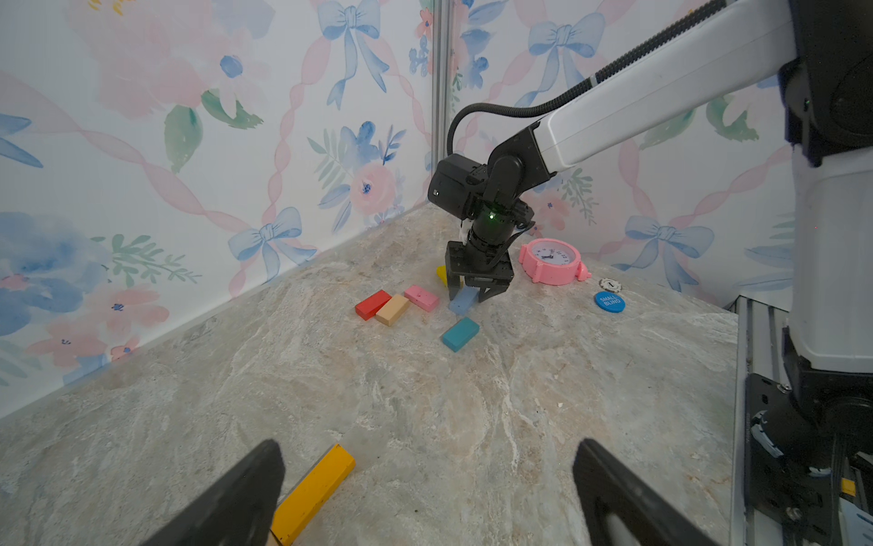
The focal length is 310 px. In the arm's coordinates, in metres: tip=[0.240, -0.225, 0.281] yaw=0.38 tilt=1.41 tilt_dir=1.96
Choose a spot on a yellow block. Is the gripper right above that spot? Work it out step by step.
Yellow block: pixel (298, 508)
Spot straight below the gripper: below the picture
Gap right in the picture ≈ -0.132 m
Gap up in the picture ≈ 0.071 m
Picture right, in the arm's axes = (cos(yaw), sin(yaw)) = (cos(0.38), sin(0.38)) = (0.929, 0.371)
Picture up, in the arm's axes = (-sin(yaw), cos(yaw)) = (-0.371, 0.929)
Move = gap right × picture right + gap up × picture up = -0.132 × (0.929, 0.371) + 0.071 × (-0.371, 0.929) = (-0.149, 0.017) m
New position = tip + move = (0.240, -0.225) + (-0.149, 0.017) = (0.091, -0.208) m
Distance to move = √((-0.149)² + 0.017²) = 0.150 m
Lined up (within 0.02 m)? 0.150 ≥ 0.02, so no
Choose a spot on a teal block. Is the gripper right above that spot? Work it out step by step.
Teal block: pixel (462, 332)
Spot straight below the gripper: below the picture
Gap right in the picture ≈ 0.049 m
Gap up in the picture ≈ 0.298 m
Picture right, in the arm's axes = (cos(yaw), sin(yaw)) = (cos(0.38), sin(0.38)) = (0.929, 0.371)
Picture up, in the arm's axes = (-sin(yaw), cos(yaw)) = (-0.371, 0.929)
Move = gap right × picture right + gap up × picture up = 0.049 × (0.929, 0.371) + 0.298 × (-0.371, 0.929) = (-0.065, 0.295) m
New position = tip + move = (0.240, -0.225) + (-0.065, 0.295) = (0.175, 0.070) m
Distance to move = √((-0.065)² + 0.295²) = 0.302 m
Lined up (within 0.02 m)? 0.302 ≥ 0.02, so no
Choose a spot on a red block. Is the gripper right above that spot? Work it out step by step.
Red block: pixel (368, 308)
Spot straight below the gripper: below the picture
Gap right in the picture ≈ -0.109 m
Gap up in the picture ≈ 0.349 m
Picture right, in the arm's axes = (cos(yaw), sin(yaw)) = (cos(0.38), sin(0.38)) = (0.929, 0.371)
Picture up, in the arm's axes = (-sin(yaw), cos(yaw)) = (-0.371, 0.929)
Move = gap right × picture right + gap up × picture up = -0.109 × (0.929, 0.371) + 0.349 × (-0.371, 0.929) = (-0.231, 0.284) m
New position = tip + move = (0.240, -0.225) + (-0.231, 0.284) = (0.009, 0.059) m
Distance to move = √((-0.231)² + 0.284²) = 0.366 m
Lined up (within 0.02 m)? 0.366 ≥ 0.02, so no
